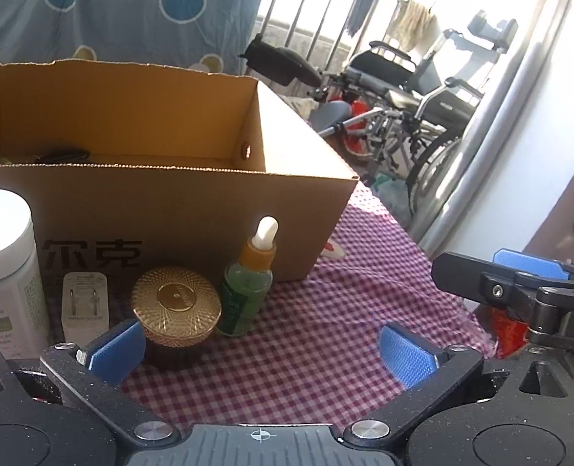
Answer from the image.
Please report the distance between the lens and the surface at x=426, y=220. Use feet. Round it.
4 ft.

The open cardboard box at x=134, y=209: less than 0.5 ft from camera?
No.

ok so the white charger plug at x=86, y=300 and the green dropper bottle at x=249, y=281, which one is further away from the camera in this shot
The green dropper bottle.

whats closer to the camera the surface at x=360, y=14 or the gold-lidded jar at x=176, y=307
The gold-lidded jar at x=176, y=307.

